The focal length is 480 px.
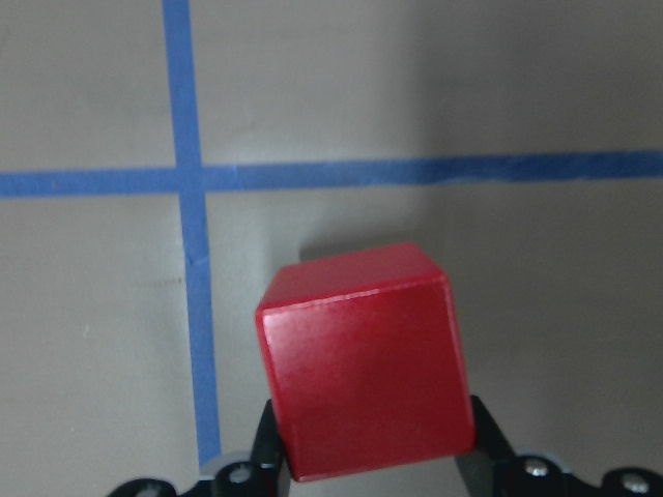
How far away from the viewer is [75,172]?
18.8 centimetres

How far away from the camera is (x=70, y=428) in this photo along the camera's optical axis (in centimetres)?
20.7

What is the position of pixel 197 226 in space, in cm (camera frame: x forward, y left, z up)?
(18.9, 5.4, 1.0)

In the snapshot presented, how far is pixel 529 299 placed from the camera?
18.6cm

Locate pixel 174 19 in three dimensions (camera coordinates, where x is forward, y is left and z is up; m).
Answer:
(0.177, 0.059, 0.085)

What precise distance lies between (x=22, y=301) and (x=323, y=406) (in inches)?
5.88

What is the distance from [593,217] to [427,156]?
2.61 inches

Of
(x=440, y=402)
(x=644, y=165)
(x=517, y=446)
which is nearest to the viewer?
(x=440, y=402)

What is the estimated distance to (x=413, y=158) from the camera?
0.18 metres

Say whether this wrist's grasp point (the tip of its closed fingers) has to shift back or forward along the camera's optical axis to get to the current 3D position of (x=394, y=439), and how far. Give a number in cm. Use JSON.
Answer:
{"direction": "back", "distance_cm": 3.8}

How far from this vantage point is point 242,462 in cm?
11.4

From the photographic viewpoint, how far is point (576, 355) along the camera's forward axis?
0.620 feet

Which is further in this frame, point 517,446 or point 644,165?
point 517,446

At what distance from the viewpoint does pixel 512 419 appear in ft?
0.64

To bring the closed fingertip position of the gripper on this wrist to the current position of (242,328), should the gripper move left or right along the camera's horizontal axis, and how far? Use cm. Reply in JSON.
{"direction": "left", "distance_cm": 4.9}

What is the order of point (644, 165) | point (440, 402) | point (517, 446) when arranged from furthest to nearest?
point (517, 446) > point (644, 165) > point (440, 402)

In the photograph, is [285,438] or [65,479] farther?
[65,479]

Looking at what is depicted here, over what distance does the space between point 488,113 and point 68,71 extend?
0.16m

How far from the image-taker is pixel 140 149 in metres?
0.18

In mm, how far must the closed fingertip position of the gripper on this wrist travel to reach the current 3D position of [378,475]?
57

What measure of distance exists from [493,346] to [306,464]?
0.10m

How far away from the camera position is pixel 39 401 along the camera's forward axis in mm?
205

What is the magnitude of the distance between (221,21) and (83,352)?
144 millimetres

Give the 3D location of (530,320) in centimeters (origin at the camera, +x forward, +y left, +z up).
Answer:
(18.8, -7.7, -2.7)

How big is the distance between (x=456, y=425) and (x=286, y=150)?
11.3cm

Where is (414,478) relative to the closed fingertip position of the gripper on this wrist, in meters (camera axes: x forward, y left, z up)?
(0.042, -0.021, -0.039)

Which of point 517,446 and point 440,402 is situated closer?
point 440,402
